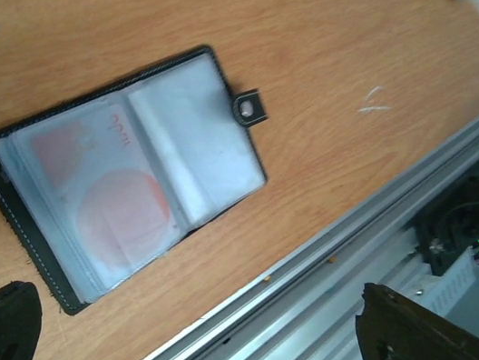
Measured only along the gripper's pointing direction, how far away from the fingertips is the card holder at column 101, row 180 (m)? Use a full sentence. Ignoring sideways offset, the card holder at column 101, row 180 is ahead of the fingertips along the gripper's axis by 0.098m.
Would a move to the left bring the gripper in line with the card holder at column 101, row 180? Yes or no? yes
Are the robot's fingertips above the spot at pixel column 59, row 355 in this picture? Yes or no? Yes.
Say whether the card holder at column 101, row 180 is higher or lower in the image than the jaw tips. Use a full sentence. In the image, the card holder at column 101, row 180 appears higher than the jaw tips.
